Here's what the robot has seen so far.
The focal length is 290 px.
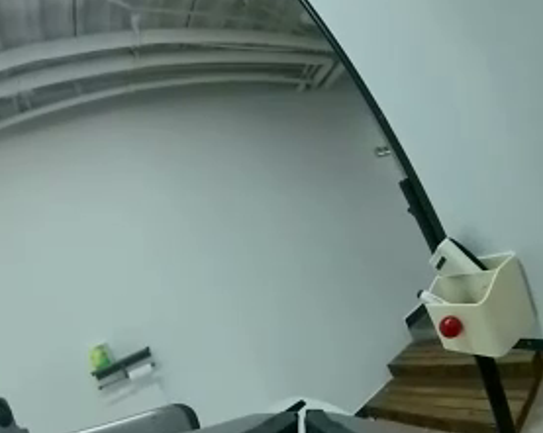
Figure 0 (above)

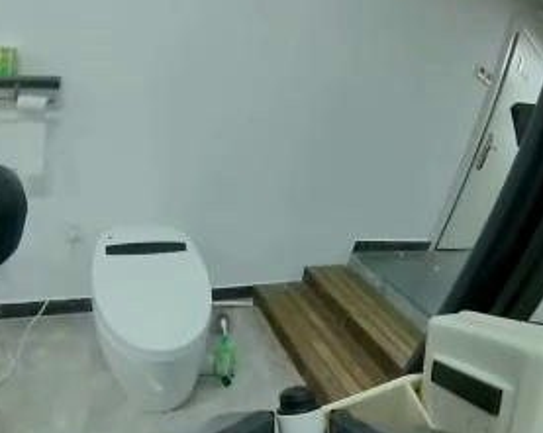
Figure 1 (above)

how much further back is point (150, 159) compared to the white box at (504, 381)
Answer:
1.12 meters
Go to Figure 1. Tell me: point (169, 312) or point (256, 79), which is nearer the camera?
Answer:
point (169, 312)
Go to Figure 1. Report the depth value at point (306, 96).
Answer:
1.34 meters
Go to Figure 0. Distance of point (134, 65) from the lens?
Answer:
1.55 meters
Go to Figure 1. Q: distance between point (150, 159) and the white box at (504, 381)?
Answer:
1.29 meters
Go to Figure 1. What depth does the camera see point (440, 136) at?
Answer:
1.78 meters
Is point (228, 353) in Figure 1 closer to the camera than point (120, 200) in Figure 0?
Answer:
yes
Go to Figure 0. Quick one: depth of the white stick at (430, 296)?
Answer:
0.38 meters
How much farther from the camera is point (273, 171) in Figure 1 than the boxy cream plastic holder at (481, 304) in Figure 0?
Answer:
1.14 meters
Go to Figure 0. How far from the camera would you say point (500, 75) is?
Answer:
0.26 meters
